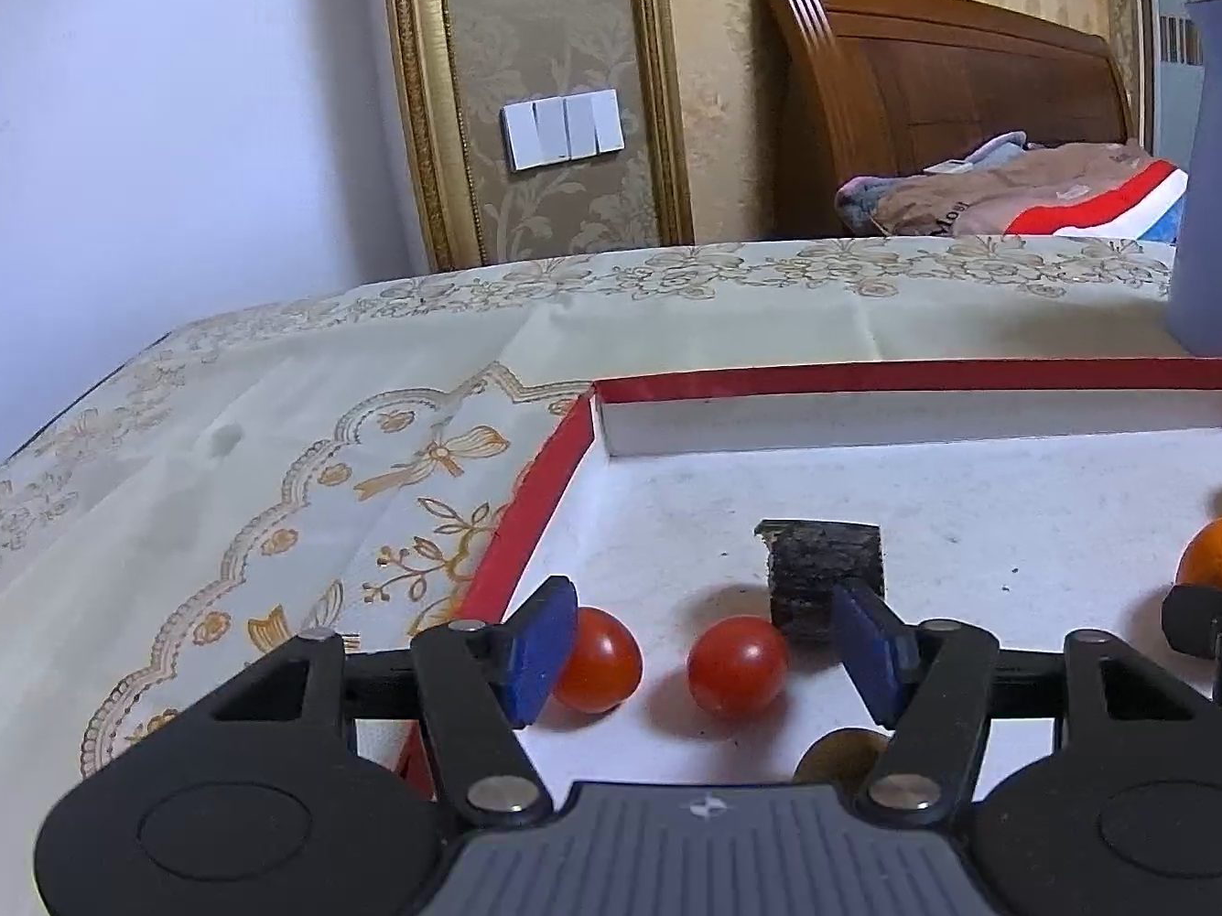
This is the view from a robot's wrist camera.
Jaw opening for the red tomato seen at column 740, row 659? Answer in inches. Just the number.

1.0

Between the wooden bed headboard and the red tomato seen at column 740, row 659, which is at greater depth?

wooden bed headboard

